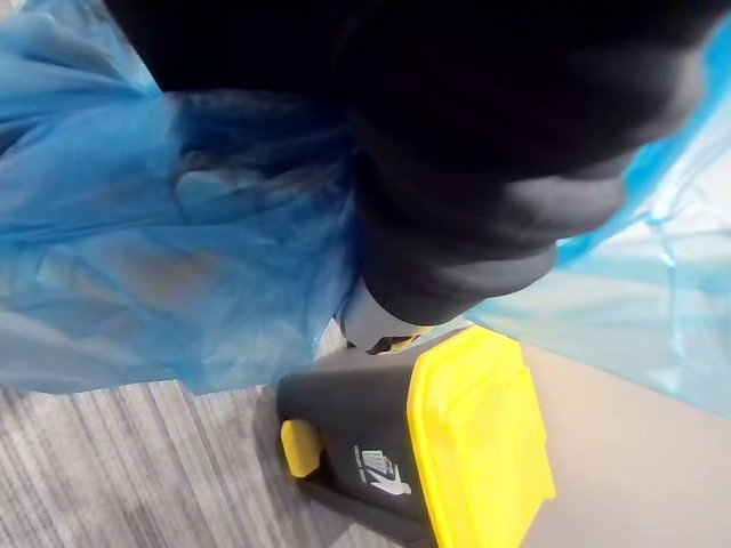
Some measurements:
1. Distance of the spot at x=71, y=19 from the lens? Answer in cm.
10.7 centimeters
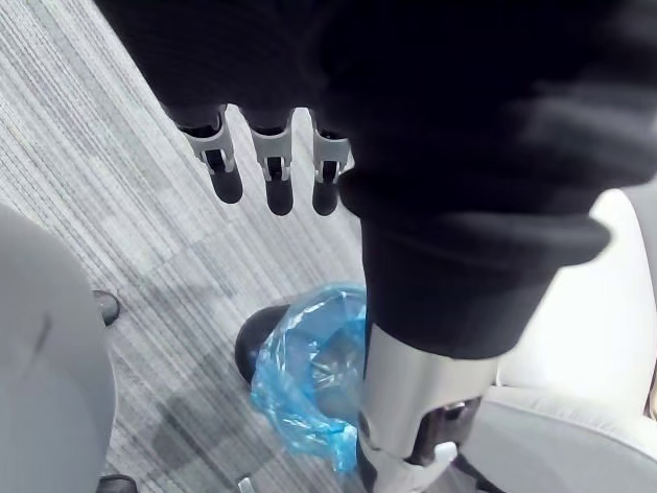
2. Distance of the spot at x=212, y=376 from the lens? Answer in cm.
56.0 centimeters
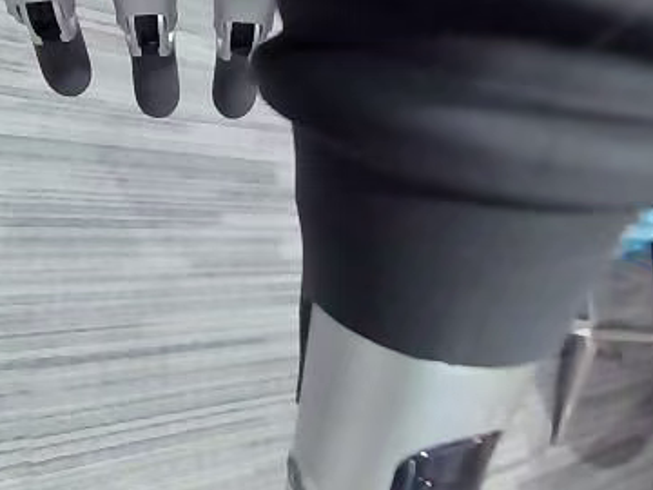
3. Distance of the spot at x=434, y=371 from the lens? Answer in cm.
7.5 centimeters
